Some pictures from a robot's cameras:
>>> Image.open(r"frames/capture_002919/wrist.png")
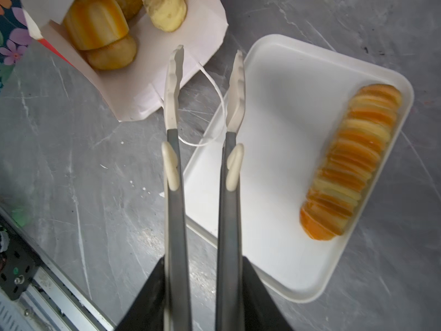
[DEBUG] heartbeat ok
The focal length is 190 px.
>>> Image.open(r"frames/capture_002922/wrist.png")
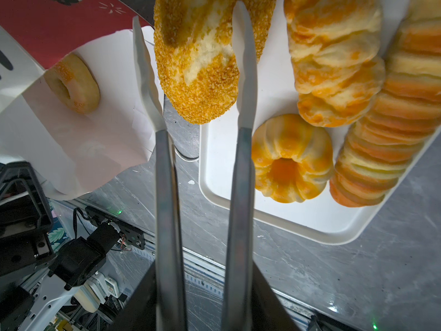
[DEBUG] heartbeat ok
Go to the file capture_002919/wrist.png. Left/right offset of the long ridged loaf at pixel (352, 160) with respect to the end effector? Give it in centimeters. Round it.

18 right

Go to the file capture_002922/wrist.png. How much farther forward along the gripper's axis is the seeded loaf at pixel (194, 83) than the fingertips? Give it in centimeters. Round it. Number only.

11

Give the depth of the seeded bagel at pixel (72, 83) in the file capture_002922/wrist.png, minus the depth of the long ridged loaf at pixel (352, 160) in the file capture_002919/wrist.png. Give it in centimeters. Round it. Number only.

6

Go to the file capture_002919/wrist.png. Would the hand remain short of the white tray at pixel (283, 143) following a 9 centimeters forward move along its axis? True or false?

true

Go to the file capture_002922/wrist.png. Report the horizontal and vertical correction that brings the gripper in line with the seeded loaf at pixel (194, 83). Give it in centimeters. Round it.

0 left, then 7 up

